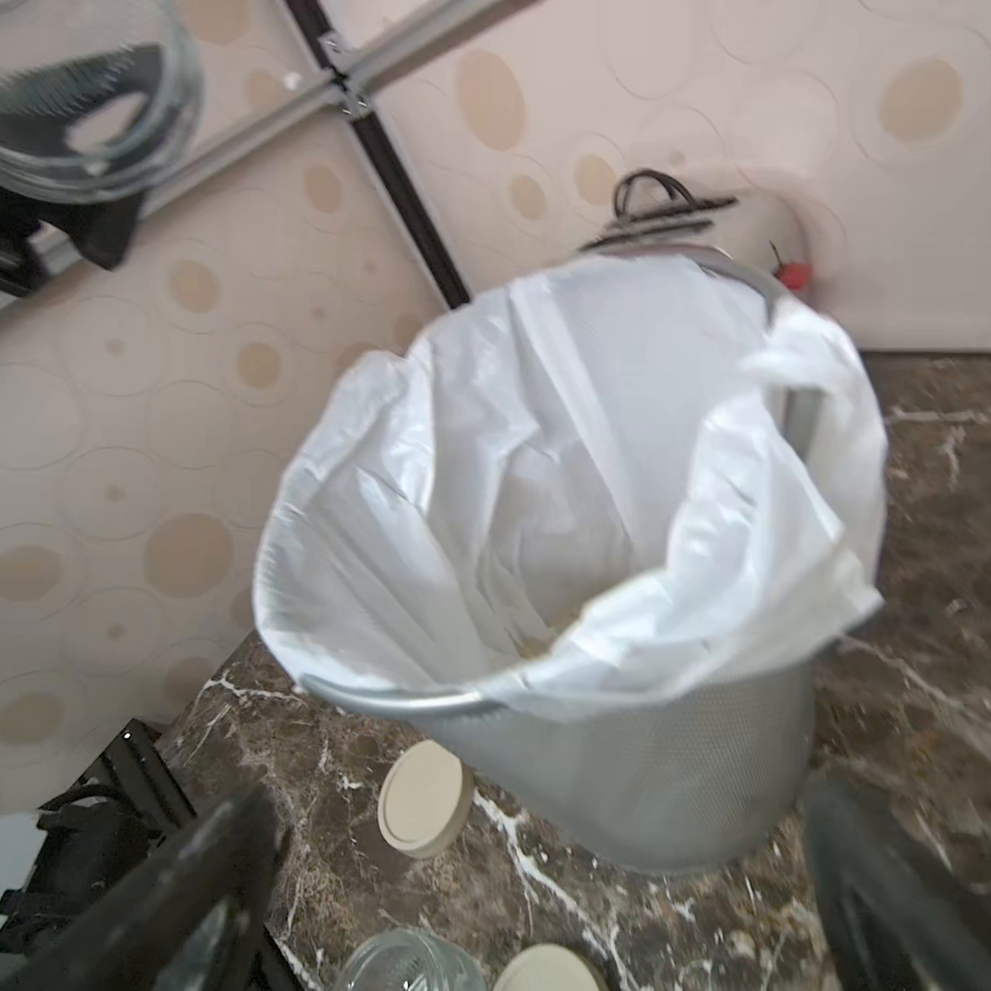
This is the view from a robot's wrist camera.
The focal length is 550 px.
the round cream lid at column 422, row 807 lateral position vs fingertips: 3.7 inches to the left
camera depth of the round cream lid at column 422, row 807: 17.4 inches
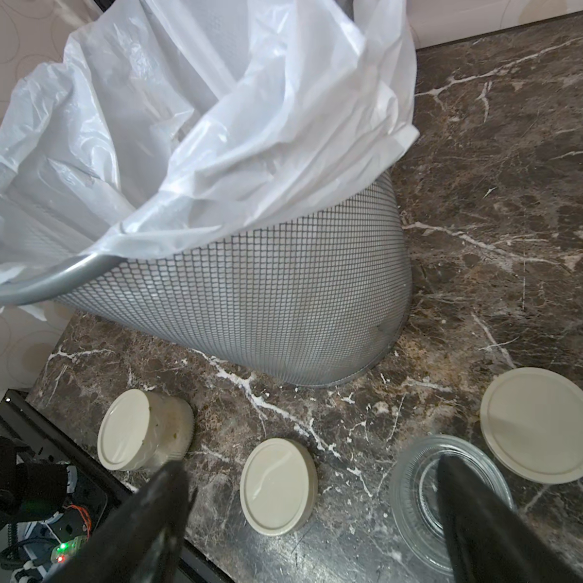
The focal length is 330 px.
the lid at column 539, row 416 lateral position vs fingertips: 6.9 inches to the right
camera depth of the lid at column 539, row 416: 10.0 inches
